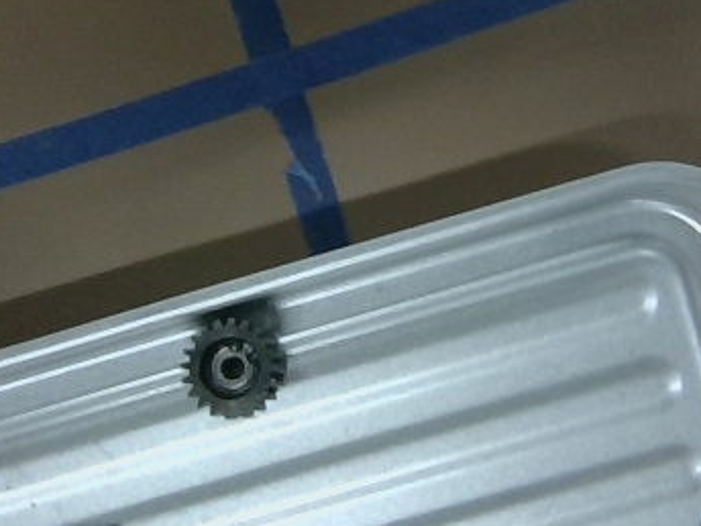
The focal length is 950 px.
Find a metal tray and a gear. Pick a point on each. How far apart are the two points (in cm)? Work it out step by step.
Metal tray: pixel (547, 378), depth ≈ 21.4 cm
Gear: pixel (235, 365), depth ≈ 20.9 cm
Offset in the image plane ≈ 7.0 cm
Depth offset = 21.4 - 20.9 = 0.5 cm
Total distance = √(offset in the image plane² + depth offset²) = √(7.0² + 0.5²) = 7.0 cm
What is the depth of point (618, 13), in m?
0.21
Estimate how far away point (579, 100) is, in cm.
21.4
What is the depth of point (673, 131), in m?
0.21
